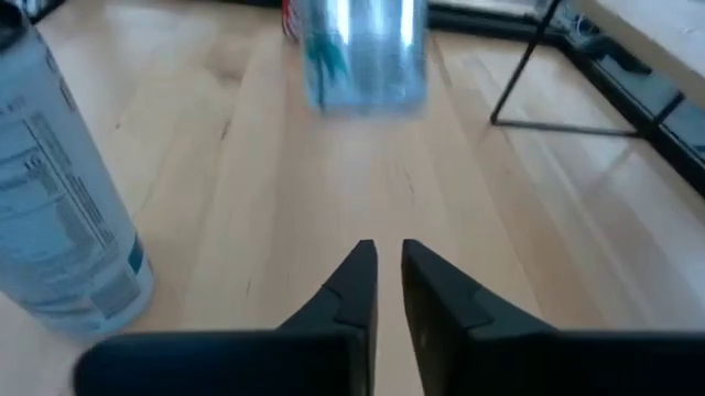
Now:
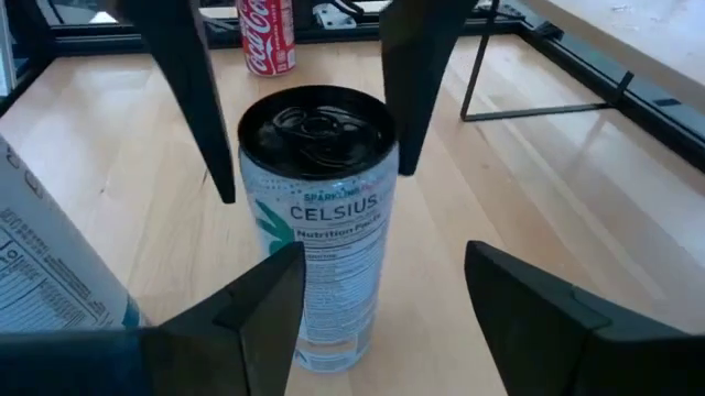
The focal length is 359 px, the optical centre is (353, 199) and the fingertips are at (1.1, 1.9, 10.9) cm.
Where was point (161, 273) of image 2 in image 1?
[169, 216]
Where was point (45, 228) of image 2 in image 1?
[72, 143]
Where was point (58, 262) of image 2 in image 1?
[78, 181]
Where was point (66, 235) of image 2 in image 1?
[92, 157]
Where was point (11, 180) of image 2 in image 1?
[47, 84]
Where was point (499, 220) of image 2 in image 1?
[514, 229]
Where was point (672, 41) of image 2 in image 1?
out of view
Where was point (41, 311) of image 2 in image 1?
[53, 228]
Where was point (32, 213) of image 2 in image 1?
[61, 125]
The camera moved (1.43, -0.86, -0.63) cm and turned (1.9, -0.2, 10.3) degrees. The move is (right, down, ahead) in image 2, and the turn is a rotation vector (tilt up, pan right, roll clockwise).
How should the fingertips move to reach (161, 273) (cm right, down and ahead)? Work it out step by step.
In image 1: (169, 216)
Lens distortion: small
With the camera's turn undone = (169, 216) rotated by (-1.9, 0.2, -10.3) degrees = (177, 260)
Parallax in x = 177 − 161 = 16 px
Pixels from centre = 177 − 353 = -176 px
Depth = (focal length × move right − pixels from centre × move ahead) / parallax = (359 × 1.43 − (-176) × (-0.63)) / 16 = (513.37 − 110.88) / 16 = 402.49 / 16 = 25.2 cm
Right of the camera ≈ -13.7 cm
Down from the camera ≈ 5.3 cm
From the fingertips = (right, down, depth) − fingertips = (-13.7, 5.3, 25.2) − (1.1, 1.9, 10.9) = (-14.8, 3.4, 14.3) cm
Is that point where the fingertips would close? no
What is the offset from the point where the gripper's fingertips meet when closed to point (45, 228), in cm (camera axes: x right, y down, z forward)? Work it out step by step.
In image 1: (72, 143)
Lens distortion: small
With the camera's turn undone = (72, 143) rotated by (-1.9, 0.2, -10.3) degrees = (70, 206)
Parallax in x = 70 − 45 = 25 px
Pixels from centre = 70 − 353 = -283 px
Depth = (focal length × move right − pixels from centre × move ahead) / parallax = (359 × 1.43 − (-283) × (-0.63)) / 25 = (513.37 − 178.29) / 25 = 335.08 / 25 = 13.4 cm
Right of the camera ≈ -11.7 cm
Down from the camera ≈ 1.1 cm
From the fingertips = (right, down, depth) − fingertips = (-11.7, 1.1, 13.4) − (1.1, 1.9, 10.9) = (-12.8, -0.8, 2.5) cm
Is that point where the fingertips would close? no
